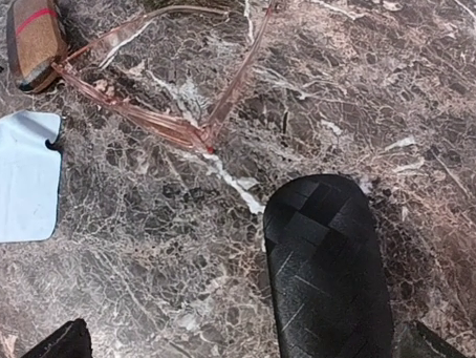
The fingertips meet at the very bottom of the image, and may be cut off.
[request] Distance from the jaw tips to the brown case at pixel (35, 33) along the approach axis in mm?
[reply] 240 mm.
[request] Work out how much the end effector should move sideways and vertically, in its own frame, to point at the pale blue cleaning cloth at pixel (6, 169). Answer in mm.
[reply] 208 mm left, 34 mm down.
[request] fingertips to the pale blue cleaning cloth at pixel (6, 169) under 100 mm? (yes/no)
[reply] No.
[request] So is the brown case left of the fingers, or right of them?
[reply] Left.
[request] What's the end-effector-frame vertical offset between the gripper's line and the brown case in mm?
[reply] 76 mm up.
